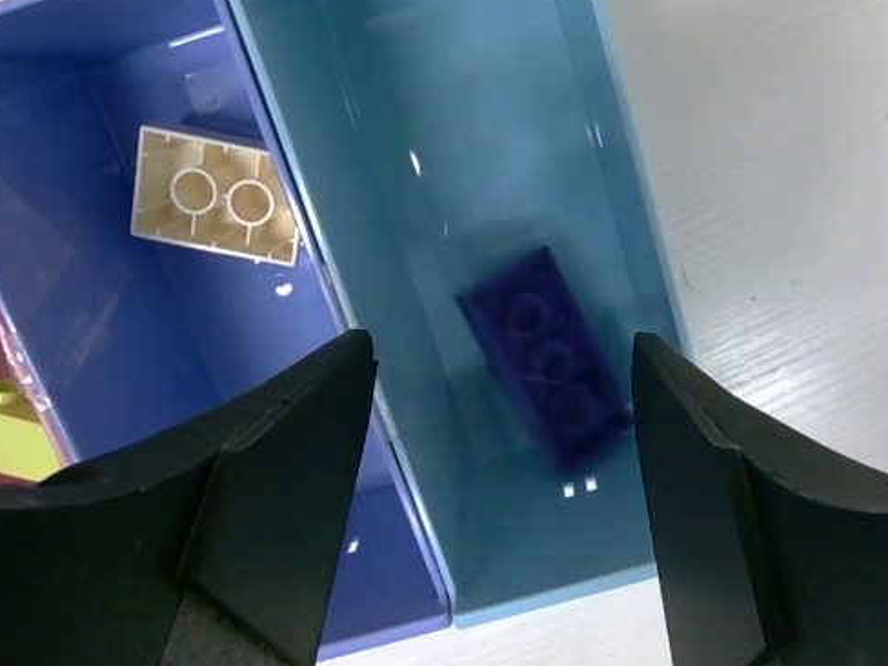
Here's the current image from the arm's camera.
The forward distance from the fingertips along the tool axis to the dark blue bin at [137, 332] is 0.033 meters.
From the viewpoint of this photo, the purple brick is 0.218 meters away.
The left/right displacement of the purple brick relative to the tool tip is 0.009 meters to the right.
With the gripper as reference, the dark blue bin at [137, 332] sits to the left.
